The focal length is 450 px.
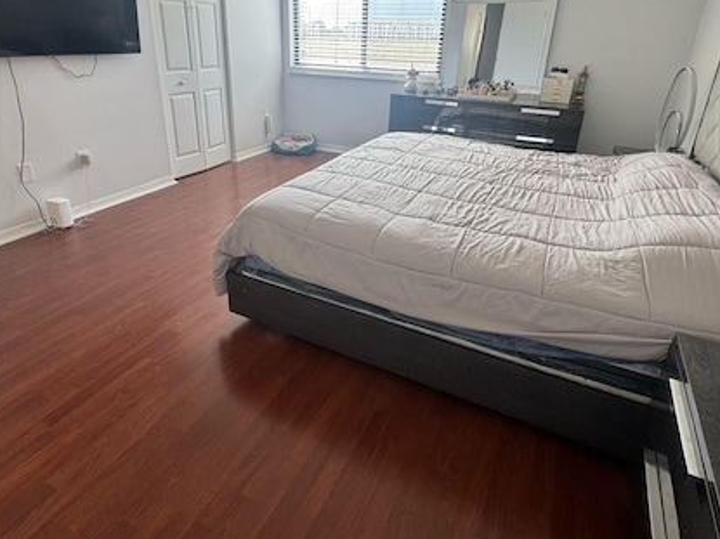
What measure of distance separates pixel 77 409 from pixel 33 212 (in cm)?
199

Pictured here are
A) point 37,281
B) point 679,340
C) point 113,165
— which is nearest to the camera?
point 679,340

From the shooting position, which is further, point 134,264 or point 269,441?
point 134,264

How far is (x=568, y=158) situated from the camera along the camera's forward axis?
2791 millimetres

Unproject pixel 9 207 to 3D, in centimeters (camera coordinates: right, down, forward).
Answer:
(-232, -43, 290)

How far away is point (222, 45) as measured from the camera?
421 centimetres

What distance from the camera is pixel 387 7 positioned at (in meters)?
4.33

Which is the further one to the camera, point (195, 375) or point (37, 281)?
point (37, 281)

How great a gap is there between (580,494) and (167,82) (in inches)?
157

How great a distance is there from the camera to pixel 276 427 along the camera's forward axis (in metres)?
1.73

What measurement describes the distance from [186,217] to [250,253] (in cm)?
167

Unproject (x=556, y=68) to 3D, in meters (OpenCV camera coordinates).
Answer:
(1.73, -1.79, 3.83)

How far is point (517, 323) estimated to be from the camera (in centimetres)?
156

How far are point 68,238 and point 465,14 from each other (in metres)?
3.79

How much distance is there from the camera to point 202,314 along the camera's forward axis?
2313 mm

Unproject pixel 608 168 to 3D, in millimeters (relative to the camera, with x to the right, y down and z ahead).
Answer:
(1453, -607, 2629)

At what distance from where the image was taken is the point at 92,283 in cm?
253

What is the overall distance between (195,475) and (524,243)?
54.3 inches

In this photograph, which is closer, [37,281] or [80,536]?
[80,536]

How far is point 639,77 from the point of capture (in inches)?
144

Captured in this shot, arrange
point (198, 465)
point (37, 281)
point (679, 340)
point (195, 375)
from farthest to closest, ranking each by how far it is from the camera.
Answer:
point (37, 281)
point (195, 375)
point (198, 465)
point (679, 340)

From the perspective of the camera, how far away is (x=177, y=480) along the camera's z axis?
153 centimetres

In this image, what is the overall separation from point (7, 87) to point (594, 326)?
344cm
